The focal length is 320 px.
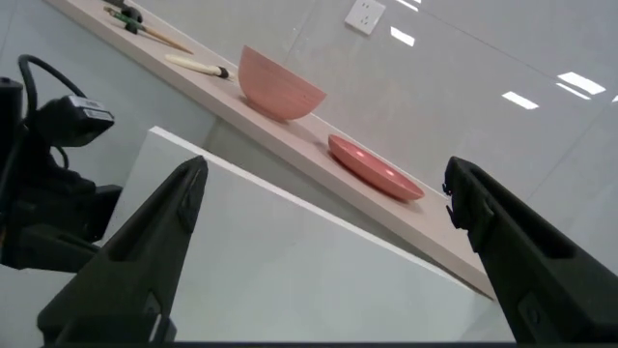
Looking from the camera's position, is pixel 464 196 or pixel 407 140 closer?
pixel 464 196

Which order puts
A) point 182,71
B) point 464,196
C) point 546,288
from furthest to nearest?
point 182,71 → point 464,196 → point 546,288

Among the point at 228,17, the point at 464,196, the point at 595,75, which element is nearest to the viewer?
the point at 464,196

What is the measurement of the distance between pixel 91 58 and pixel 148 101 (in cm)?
12.0

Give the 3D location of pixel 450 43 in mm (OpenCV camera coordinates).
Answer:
(379, -347, 804)

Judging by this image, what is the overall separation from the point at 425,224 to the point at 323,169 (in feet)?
0.447

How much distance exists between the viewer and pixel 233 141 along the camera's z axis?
392mm

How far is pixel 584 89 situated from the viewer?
72.7cm

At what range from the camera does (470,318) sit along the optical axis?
0.319 meters

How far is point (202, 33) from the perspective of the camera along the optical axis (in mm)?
1056

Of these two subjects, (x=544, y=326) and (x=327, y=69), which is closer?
(x=544, y=326)

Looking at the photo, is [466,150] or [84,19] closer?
[84,19]

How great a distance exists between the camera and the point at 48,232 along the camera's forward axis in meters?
0.233

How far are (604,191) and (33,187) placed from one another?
106.9 centimetres

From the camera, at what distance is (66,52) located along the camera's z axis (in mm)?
467

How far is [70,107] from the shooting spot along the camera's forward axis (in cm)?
23.7

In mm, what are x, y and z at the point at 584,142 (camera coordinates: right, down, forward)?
(678, -83, 744)

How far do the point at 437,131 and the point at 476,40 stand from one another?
0.806ft

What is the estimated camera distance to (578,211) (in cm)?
77.2

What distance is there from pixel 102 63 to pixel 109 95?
0.046 meters

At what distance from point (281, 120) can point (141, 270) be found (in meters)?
0.409

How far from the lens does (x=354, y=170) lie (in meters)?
0.412

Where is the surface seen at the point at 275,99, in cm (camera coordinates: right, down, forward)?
(-4.0, -10.7, 43.5)
